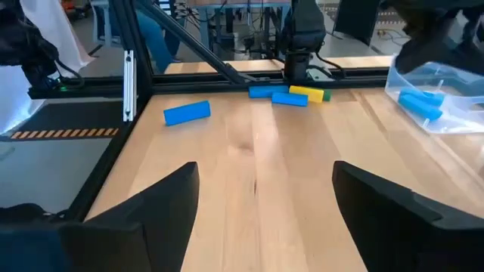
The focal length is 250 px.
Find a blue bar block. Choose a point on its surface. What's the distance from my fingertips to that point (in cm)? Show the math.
Where the fingertips would meet: pixel (265, 176), depth ≈ 10.9 cm
Blue bar block: pixel (259, 91), depth ≈ 55.4 cm
Ahead = object depth - fingertip depth = 55.4 - 10.9 = 44.5 cm
Right of the fingertips ≈ 3.1 cm
Down from the fingertips ≈ -11.4 cm
Total distance = √(ahead² + right² + down²) = √(44.5² + 3.1² + (-11.4)²) = 46.0 cm
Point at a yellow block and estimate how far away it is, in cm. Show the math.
Position in the image: (314, 94)
Edges: (290, 91), (323, 96)
Apparent span = √((323 - 290)² + (96 - 91)²) = 33 px
Actual span ≈ 7.1 cm
Distance from the camera = focal length · actual span / apparent span = 250 · 7.1 / 33 = 53.8 cm
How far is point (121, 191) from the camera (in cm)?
36.0
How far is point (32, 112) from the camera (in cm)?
202.3
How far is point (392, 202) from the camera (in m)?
0.070
